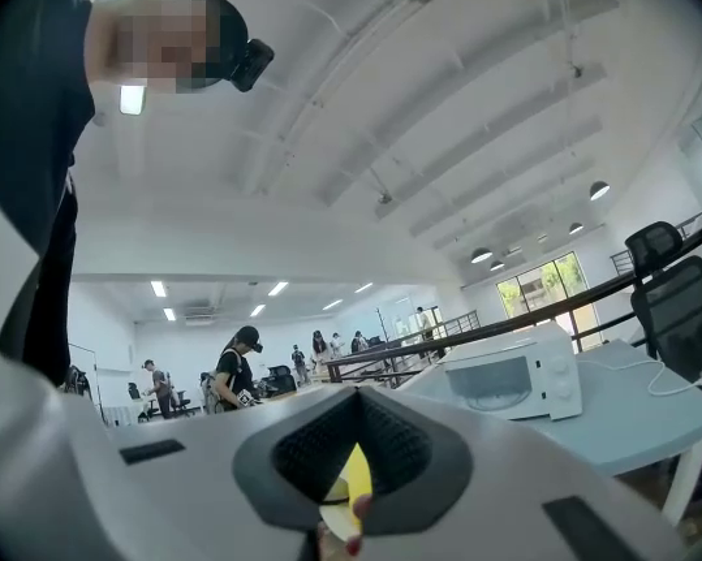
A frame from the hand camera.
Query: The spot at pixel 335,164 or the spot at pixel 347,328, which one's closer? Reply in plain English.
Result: The closer one is the spot at pixel 335,164.
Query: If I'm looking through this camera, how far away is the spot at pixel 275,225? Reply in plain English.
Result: 8.9 feet from the camera.
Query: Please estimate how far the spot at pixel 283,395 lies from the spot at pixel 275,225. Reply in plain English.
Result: Looks like 7.3 feet.
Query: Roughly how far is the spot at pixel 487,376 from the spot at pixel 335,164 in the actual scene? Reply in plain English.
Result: That's roughly 10.2 feet.
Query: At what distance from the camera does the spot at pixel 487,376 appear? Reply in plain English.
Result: 2.0 feet.
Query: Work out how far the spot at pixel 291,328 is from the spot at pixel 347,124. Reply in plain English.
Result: Around 15.3 feet.
